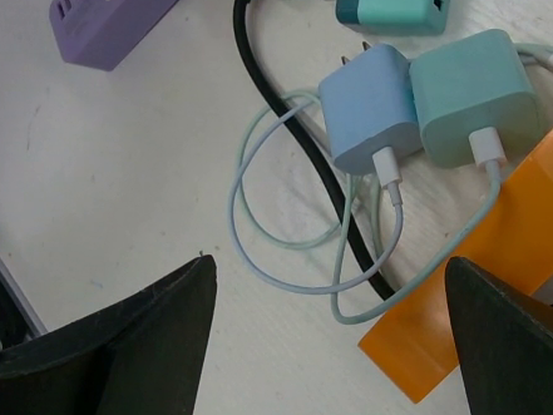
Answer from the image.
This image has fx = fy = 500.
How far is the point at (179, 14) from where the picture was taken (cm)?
About 32.0 centimetres from the camera.
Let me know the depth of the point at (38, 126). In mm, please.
Around 431 millimetres.
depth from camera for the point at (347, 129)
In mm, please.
It's roughly 210 millimetres from the lens.
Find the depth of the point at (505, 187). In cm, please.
Somewhere near 15.1 centimetres.
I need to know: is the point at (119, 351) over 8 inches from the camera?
No
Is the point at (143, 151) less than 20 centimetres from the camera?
No
